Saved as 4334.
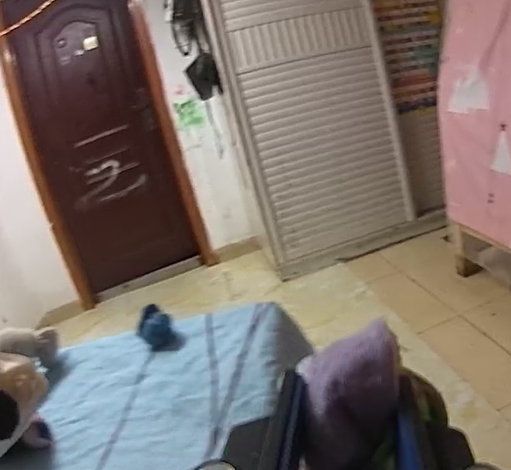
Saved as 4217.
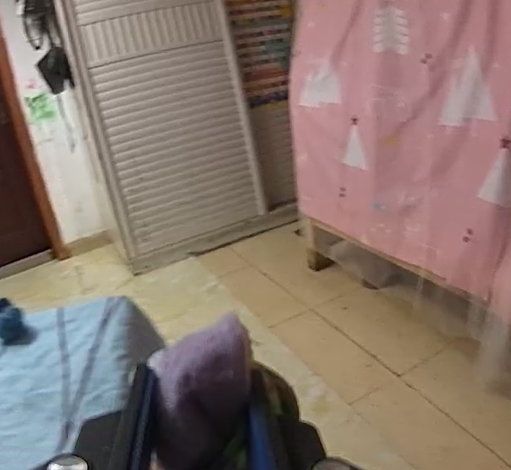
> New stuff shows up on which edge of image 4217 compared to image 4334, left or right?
Right.
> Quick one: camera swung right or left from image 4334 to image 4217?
Right.
